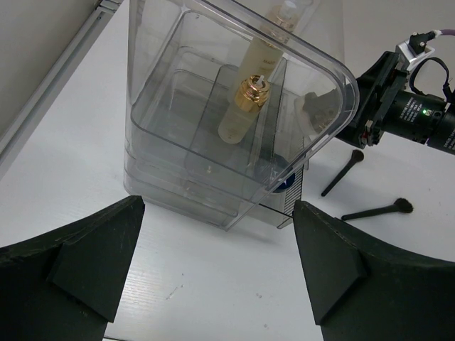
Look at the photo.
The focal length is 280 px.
Input: So the gripper opens to 0.079 metres. Is the gold cap at [252, 95] narrow enough for it? Return a boolean.
Output: True
Input: Where the tall bottle at [261, 58] currently is, that's where the gold cap at [252, 95] should go; what's the move in the camera's left/right, up/down and forward/back directions? Answer in m.
Output: Right: 0.012 metres, up: 0.046 metres and forward: 0.002 metres
